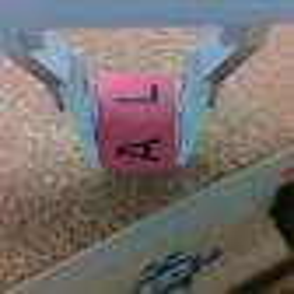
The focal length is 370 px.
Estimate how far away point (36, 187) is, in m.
0.20
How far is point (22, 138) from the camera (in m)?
0.22
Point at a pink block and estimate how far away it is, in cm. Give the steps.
Position in the image: (138, 113)
Edge pixels: (136, 75), (136, 169)
Size in pixels = 169 − 75 = 94 px
Actual size ≈ 4.7 cm
Distance from the camera = focal length × actual size / size in pixels = 370 × 4.7 / 94 = 18.5 cm
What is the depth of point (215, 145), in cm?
20.4
